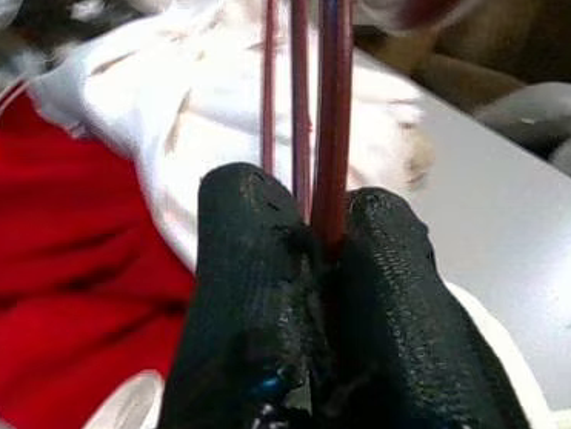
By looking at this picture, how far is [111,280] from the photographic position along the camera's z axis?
0.299 meters

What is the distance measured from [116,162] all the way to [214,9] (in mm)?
148

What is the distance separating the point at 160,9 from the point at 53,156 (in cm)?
12.4

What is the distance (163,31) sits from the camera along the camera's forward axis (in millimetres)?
353

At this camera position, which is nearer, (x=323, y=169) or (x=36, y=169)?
(x=323, y=169)

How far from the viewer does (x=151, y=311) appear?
11.57 inches

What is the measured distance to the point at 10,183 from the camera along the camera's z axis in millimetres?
301

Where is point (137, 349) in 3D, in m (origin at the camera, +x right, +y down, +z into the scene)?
(-0.067, 0.061, 0.282)

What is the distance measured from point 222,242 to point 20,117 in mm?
313

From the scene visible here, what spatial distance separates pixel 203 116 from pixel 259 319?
0.938 feet

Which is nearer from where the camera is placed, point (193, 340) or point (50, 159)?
point (193, 340)

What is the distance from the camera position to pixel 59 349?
27.0cm

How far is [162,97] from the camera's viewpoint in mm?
325

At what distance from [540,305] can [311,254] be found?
430 millimetres

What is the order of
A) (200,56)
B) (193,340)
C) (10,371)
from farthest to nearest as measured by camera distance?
(200,56)
(10,371)
(193,340)

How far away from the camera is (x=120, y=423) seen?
0.251 m

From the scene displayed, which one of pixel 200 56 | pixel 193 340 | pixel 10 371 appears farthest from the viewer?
pixel 200 56

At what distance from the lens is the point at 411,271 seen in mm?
72

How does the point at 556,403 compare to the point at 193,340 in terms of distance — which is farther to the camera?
the point at 556,403

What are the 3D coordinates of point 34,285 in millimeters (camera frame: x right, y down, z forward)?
(-118, 33, 290)

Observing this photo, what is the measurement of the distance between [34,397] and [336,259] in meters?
0.225

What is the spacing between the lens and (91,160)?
0.322 meters

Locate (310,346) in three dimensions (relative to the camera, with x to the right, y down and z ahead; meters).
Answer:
(0.002, 0.013, 0.063)
